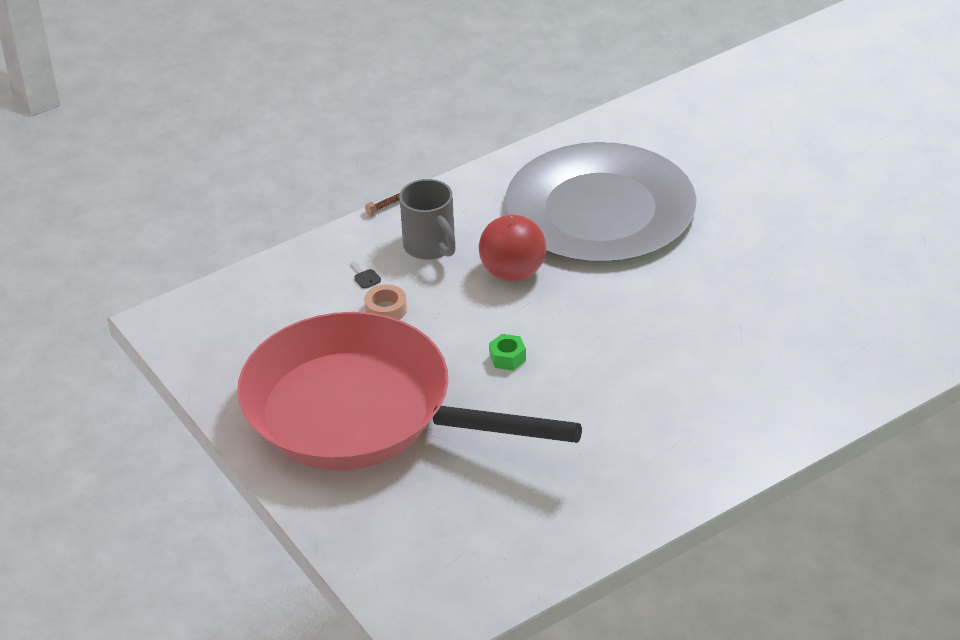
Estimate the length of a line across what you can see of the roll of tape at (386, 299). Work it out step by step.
Real size ≈ 5.2 cm
Opposite edges: (365, 295), (406, 304)
Size in pixels = √((406 - 365)² + (304 - 295)²) = 42 px
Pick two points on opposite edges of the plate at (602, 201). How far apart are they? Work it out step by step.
Real size ≈ 24.1 cm
Opposite edges: (505, 201), (695, 201)
Size in pixels = 695 - 505 = 190 px
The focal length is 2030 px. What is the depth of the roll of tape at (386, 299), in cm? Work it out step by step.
Depth = focal length · real size / size in pixels = 2030 · 5.2 / 42 = 251.3 cm
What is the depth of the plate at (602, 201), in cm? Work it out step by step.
Depth = focal length · real size / size in pixels = 2030 · 24.1 / 190 = 257.5 cm
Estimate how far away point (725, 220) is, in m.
2.570
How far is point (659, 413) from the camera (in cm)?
231.4
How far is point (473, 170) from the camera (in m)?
2.665
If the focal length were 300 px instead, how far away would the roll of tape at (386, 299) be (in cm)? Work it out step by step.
Depth = focal length · real size / size in pixels = 300 · 5.2 / 42 = 37.1 cm
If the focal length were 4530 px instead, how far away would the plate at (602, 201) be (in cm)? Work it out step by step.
Depth = focal length · real size / size in pixels = 4530 · 24.1 / 190 = 574.6 cm
